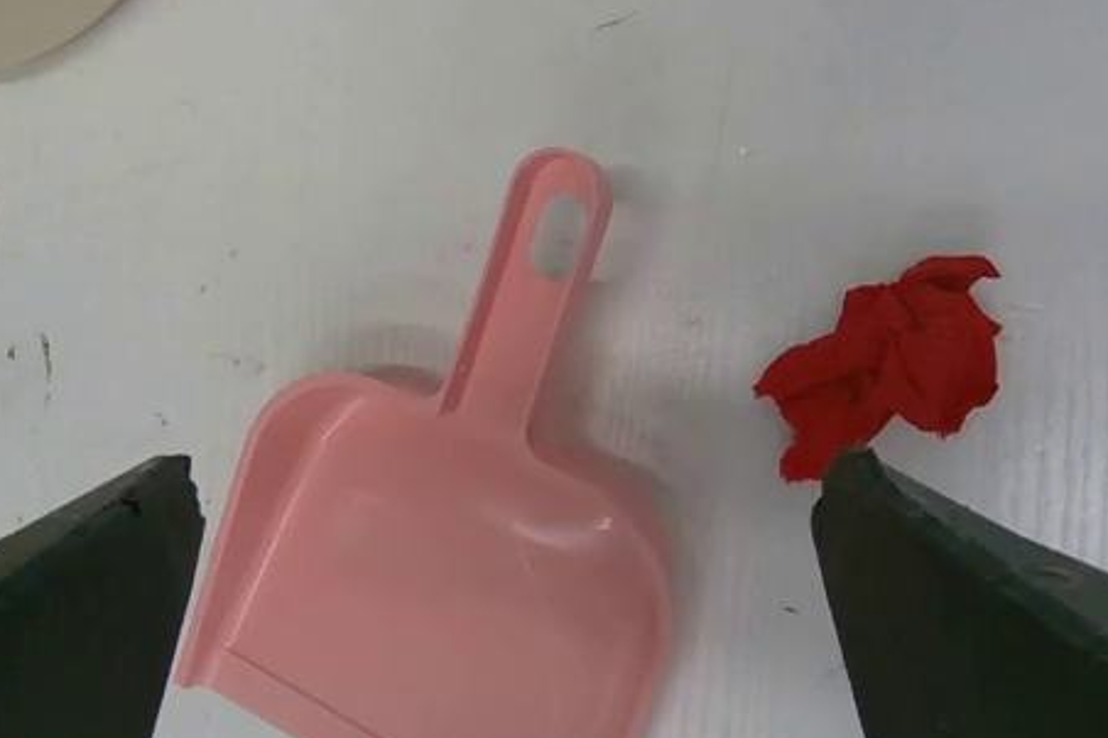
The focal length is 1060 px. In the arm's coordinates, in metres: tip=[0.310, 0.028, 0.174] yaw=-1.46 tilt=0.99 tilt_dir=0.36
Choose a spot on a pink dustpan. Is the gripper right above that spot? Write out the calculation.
Pink dustpan: at (432, 623)
Spot straight below the gripper: (703, 439)
Error right in the picture: about -0.083 m
Error up in the picture: about -0.057 m
Picture right, in the arm's axes = (cos(yaw), sin(yaw)) = (cos(-1.46), sin(-1.46)) = (0.111, -0.994)
Picture up, in the arm's axes = (-sin(yaw), cos(yaw)) = (0.994, 0.111)
Move = error right * picture right + error up * picture up = -0.083 * (0.111, -0.994) + (-0.057) * (0.994, 0.111) = (-0.066, 0.076) m
New position = tip + move = (0.310, 0.028) + (-0.066, 0.076) = (0.244, 0.104) m
Distance to move = sqrt((-0.066)^2 + 0.076^2) = 0.101 m
Lined up (within 0.02 m)? 0.101 >= 0.02, so no
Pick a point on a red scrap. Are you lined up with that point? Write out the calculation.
Red scrap: at (908, 351)
Spot straight below the gripper: (703, 439)
Error right in the picture: about 0.055 m
Error up in the picture: about 0.022 m
Picture right, in the arm's axes = (cos(yaw), sin(yaw)) = (cos(-1.46), sin(-1.46)) = (0.111, -0.994)
Picture up, in the arm's axes = (-sin(yaw), cos(yaw)) = (0.994, 0.111)
Move = error right * picture right + error up * picture up = 0.055 * (0.111, -0.994) + 0.022 * (0.994, 0.111) = (0.028, -0.052) m
New position = tip + move = (0.310, 0.028) + (0.028, -0.052) = (0.338, -0.024) m
Distance to move = sqrt(0.028^2 + (-0.052)^2) = 0.059 m
Lined up (within 0.02 m)? 0.059 >= 0.02, so no
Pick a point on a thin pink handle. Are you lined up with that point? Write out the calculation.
Thin pink handle: at (525, 302)
Spot straight below the gripper: (703, 439)
Error right in the picture: about -0.040 m
Error up in the picture: about 0.037 m
Picture right, in the arm's axes = (cos(yaw), sin(yaw)) = (cos(-1.46), sin(-1.46)) = (0.111, -0.994)
Picture up, in the arm's axes = (-sin(yaw), cos(yaw)) = (0.994, 0.111)
Move = error right * picture right + error up * picture up = -0.040 * (0.111, -0.994) + 0.037 * (0.994, 0.111) = (0.032, 0.044) m
New position = tip + move = (0.310, 0.028) + (0.032, 0.044) = (0.342, 0.072) m
Distance to move = sqrt(0.032^2 + 0.044^2) = 0.054 m
Lined up (within 0.02 m)? 0.054 >= 0.02, so no
